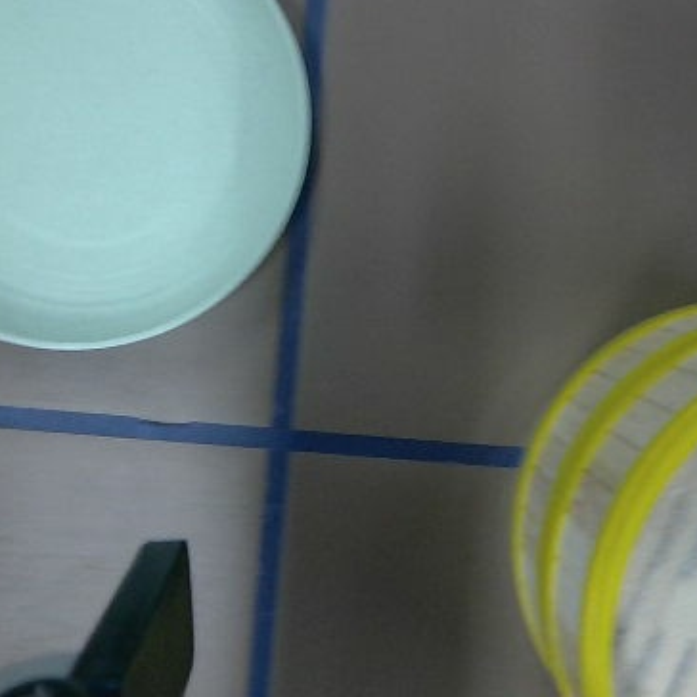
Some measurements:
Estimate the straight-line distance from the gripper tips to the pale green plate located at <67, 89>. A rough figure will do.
That's about 13 in.
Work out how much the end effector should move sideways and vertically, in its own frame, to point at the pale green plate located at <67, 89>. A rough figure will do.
Move the gripper 6 in to the left and 4 in up.
